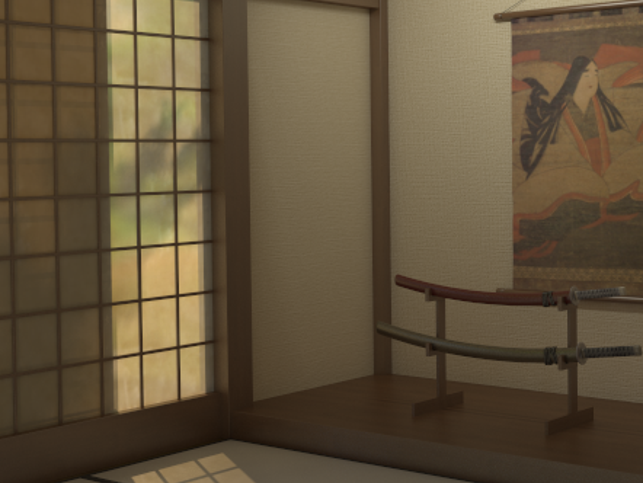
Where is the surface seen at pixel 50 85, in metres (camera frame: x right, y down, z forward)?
(-1.18, -0.68, 5.52)

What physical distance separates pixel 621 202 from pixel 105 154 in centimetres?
261

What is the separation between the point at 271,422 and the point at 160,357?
626 mm

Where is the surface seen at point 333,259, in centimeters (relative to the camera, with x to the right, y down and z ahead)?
(6, 10, 719)

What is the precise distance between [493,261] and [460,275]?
0.22 metres

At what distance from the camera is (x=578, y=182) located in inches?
266

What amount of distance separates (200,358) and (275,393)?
616mm

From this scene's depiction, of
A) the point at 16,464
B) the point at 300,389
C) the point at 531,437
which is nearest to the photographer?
the point at 16,464

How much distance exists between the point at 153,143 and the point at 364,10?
1.87m

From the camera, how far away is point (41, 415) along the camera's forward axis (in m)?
5.54

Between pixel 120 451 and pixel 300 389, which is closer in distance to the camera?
pixel 120 451

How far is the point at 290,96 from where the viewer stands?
22.4 ft

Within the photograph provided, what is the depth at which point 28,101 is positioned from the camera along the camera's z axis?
5426 millimetres

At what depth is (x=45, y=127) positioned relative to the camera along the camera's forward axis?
5510 millimetres

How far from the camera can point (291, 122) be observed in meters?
6.86

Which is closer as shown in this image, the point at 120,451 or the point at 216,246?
the point at 120,451

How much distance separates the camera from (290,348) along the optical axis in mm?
6901

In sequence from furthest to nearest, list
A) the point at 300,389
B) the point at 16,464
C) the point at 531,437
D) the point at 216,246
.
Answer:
the point at 300,389 → the point at 216,246 → the point at 531,437 → the point at 16,464

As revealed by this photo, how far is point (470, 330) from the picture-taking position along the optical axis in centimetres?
722

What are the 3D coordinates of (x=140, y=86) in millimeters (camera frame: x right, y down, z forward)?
(-844, -723, 5956)

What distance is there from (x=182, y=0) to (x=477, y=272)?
7.36 feet

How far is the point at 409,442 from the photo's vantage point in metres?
5.80

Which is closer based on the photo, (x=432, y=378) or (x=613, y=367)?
(x=613, y=367)
